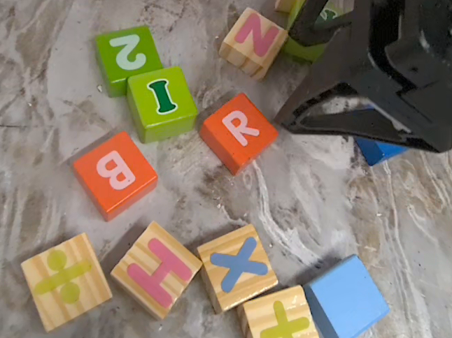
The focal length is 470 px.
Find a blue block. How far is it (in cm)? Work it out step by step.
Position in the image: (345, 301)
Edge pixels: (315, 321), (375, 284)
Apparent size = √((375 − 315)² + (321 − 284)²) = 70 px
Actual size ≈ 3.4 cm
Depth = focal length × actual size / apparent size = 470 × 3.4 / 70 = 22.8 cm
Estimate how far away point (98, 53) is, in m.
0.257
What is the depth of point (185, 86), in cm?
24.4
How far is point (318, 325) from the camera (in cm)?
22.8
